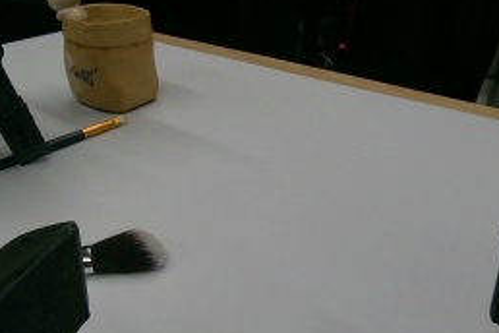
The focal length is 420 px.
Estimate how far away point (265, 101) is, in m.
0.405
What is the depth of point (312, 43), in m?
1.822
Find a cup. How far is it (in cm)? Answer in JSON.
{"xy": [111, 55], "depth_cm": 34.8}
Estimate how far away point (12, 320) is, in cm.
6.4
